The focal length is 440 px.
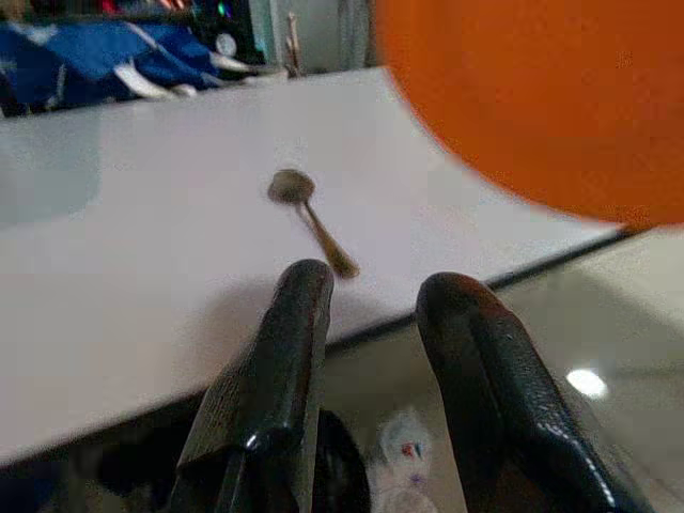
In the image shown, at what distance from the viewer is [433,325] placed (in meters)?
0.091

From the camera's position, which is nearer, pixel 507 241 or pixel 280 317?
pixel 280 317

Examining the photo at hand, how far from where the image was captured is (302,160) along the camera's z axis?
488 millimetres

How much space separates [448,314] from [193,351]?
21.0 cm

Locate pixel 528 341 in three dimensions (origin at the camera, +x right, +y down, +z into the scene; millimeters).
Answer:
(30, 14, 69)

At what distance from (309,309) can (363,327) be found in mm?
195

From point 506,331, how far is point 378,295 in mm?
223

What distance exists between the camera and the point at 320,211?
392mm

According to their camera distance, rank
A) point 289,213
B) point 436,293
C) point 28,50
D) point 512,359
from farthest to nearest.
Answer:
point 28,50 > point 289,213 > point 436,293 > point 512,359

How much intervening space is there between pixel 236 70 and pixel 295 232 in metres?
0.764

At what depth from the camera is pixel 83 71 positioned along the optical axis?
80.2cm

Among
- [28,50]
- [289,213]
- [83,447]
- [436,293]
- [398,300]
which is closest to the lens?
[436,293]

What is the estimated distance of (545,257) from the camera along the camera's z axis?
320 millimetres

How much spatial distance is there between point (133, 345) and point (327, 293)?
0.215 meters

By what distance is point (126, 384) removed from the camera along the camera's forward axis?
238 mm

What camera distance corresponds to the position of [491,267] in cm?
31.3

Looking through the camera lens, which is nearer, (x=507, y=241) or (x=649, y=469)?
(x=507, y=241)

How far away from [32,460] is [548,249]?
13.50 inches

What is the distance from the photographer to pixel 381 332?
0.263 meters

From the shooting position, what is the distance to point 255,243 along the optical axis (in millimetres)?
352

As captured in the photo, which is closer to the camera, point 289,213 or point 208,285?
point 208,285

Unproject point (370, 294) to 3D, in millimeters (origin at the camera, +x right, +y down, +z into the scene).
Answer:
(18, 26, 293)

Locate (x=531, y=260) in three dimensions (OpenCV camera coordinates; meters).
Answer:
(0.139, 0.003, 0.318)
